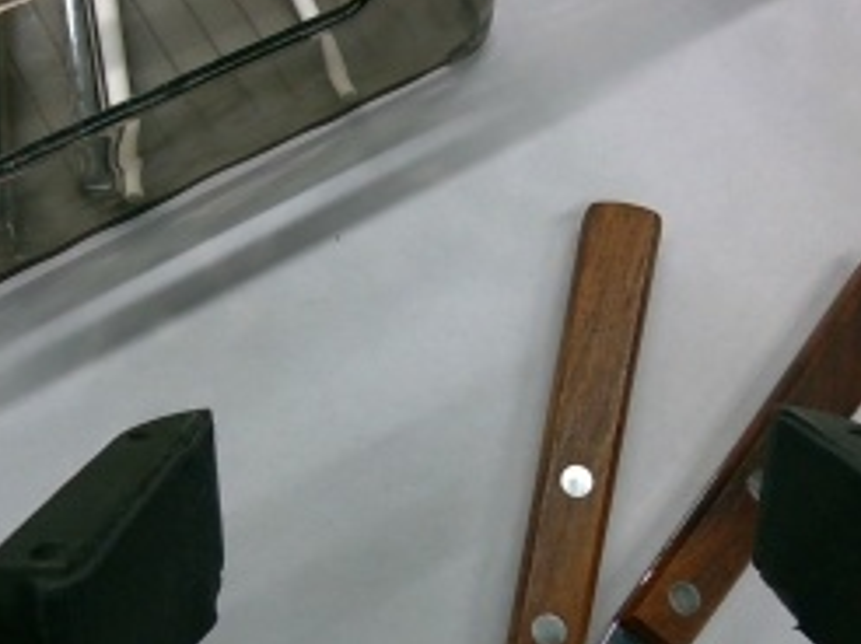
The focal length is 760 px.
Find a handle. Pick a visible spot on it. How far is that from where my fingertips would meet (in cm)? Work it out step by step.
Where the fingertips would meet: pixel (494, 450), depth ≈ 11.4 cm
Handle: pixel (603, 316), depth ≈ 15.2 cm
Forward = object depth − fingertip depth = 15.2 − 11.4 = 3.8 cm
Right of the fingertips ≈ 2.5 cm
Down from the fingertips ≈ -2.4 cm
Total distance = √(forward² + right² + down²) = √(3.8² + 2.5² + (-2.4)²) = 5.1 cm
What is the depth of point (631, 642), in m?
0.139
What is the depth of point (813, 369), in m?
0.152
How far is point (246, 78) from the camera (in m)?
0.143
